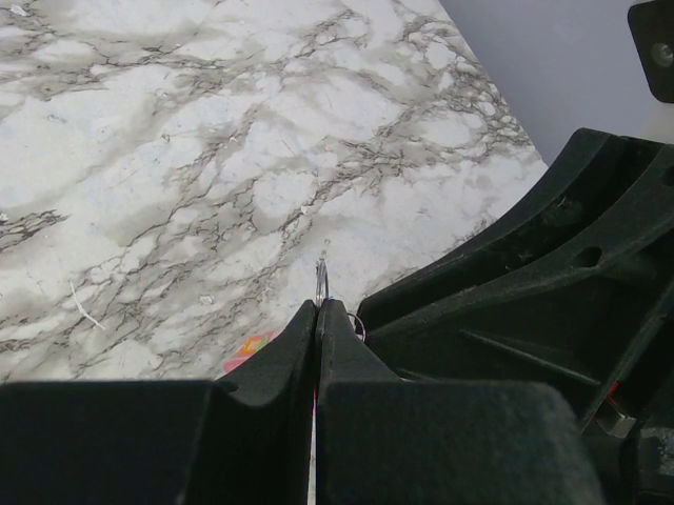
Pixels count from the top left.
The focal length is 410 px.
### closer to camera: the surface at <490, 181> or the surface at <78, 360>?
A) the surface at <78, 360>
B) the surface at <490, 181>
A

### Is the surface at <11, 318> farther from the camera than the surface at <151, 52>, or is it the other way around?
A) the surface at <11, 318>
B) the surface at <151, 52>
B

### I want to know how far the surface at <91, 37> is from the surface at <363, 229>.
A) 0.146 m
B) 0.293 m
B

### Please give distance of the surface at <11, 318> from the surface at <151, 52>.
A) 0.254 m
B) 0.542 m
A

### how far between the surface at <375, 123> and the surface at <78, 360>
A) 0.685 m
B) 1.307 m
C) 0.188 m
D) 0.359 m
D

